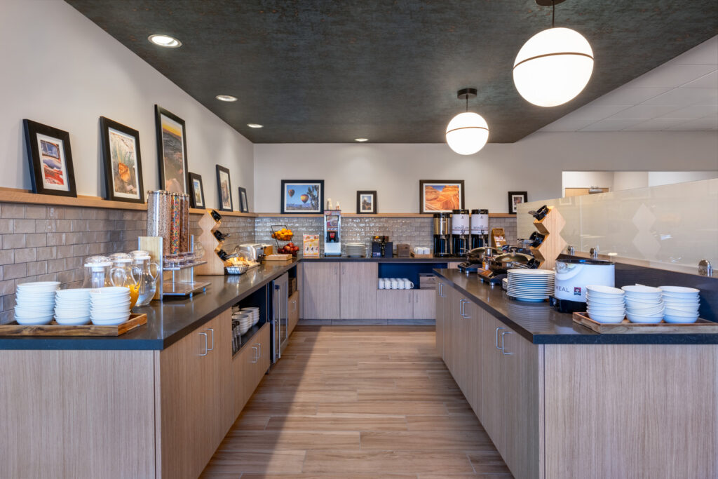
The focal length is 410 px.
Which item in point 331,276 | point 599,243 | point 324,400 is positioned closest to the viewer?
point 324,400

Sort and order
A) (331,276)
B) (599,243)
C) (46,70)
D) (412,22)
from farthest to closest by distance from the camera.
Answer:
(331,276) > (599,243) > (412,22) > (46,70)

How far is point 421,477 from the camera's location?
2221 mm

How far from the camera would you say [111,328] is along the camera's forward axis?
161 centimetres

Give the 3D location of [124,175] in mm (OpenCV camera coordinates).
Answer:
(-1559, -424, 2756)

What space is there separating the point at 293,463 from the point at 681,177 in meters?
8.31

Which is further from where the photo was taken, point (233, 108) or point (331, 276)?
point (331, 276)

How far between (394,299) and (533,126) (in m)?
2.87

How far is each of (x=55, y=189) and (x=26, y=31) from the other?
76cm

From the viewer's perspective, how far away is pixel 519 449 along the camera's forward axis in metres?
1.90

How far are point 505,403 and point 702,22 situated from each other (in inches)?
104

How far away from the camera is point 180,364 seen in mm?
1780

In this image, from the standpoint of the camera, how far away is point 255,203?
20.7 feet

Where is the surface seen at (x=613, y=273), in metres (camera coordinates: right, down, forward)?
(1.27, 0.17, 2.07)

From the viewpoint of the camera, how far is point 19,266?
1922mm

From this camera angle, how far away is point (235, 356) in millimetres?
2668

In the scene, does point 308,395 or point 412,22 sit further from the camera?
point 308,395

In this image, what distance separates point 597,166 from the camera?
6.16 metres

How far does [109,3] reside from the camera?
7.55 feet

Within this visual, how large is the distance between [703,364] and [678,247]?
2521 millimetres

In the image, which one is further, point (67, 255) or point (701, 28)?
point (701, 28)

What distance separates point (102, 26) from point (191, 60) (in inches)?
25.2

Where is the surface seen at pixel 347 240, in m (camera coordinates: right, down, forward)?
(-0.18, 0.01, 6.38)
